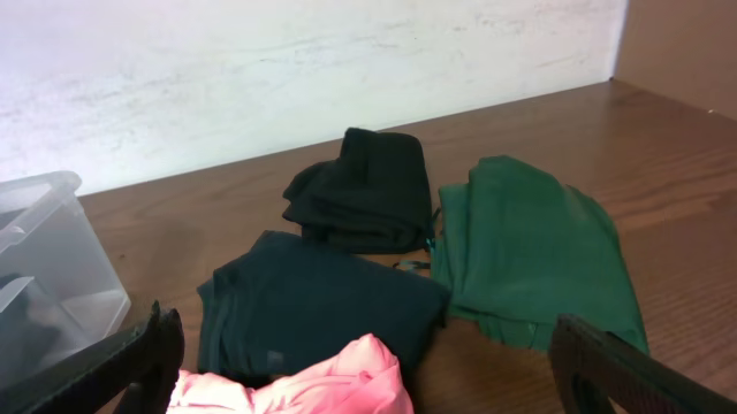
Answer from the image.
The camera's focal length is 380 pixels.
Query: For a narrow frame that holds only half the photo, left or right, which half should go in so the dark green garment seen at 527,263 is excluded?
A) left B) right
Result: A
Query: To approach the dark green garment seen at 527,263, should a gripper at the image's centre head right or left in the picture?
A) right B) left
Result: A
